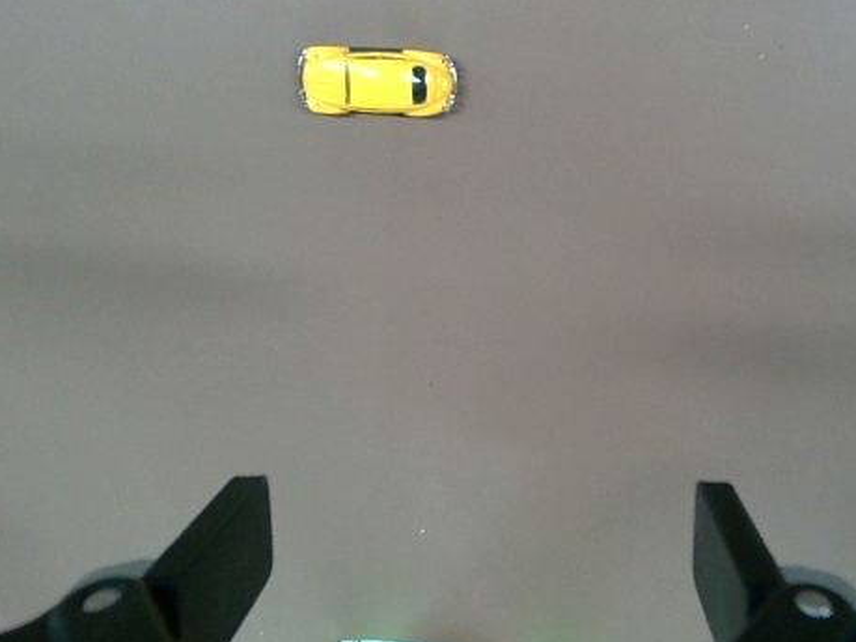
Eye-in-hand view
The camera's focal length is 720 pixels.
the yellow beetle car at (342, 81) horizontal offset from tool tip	left 12.0 cm
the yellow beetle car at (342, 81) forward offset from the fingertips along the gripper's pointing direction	35.1 cm
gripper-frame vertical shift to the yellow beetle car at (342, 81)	up 12.6 cm
